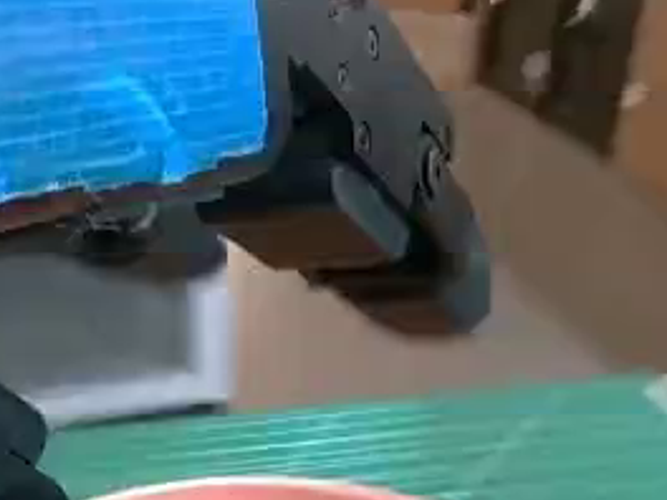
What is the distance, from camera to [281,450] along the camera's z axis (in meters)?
0.455

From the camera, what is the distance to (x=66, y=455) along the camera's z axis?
440 millimetres

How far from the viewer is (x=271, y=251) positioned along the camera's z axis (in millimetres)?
137

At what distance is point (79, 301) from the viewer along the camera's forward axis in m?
1.493

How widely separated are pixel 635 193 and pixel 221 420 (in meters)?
2.351

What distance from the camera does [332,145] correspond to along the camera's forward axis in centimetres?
12.5

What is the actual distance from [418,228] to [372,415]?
1.163 ft

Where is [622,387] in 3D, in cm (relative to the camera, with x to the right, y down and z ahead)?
(15.0, 7.3, 52.4)

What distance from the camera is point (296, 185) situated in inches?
4.91

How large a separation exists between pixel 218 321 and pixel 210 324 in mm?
17

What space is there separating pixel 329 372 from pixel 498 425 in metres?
1.321

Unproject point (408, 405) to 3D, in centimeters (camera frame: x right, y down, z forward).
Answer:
(3.7, 7.8, 49.6)

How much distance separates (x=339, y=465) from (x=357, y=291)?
1.010ft

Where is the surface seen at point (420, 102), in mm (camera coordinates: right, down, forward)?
(12, -21, 143)

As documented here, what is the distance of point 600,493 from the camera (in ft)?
1.448

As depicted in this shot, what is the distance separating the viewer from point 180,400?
1550 mm

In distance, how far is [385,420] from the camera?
0.483m
